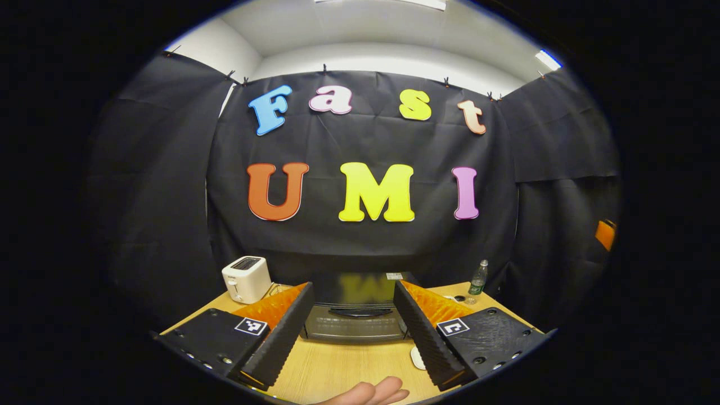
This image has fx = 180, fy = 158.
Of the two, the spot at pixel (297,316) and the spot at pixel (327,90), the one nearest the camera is the spot at pixel (297,316).
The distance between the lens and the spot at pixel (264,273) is 57.1 cm.
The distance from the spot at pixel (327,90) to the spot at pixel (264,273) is 102.6 cm.
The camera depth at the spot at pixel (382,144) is 79.2 cm.
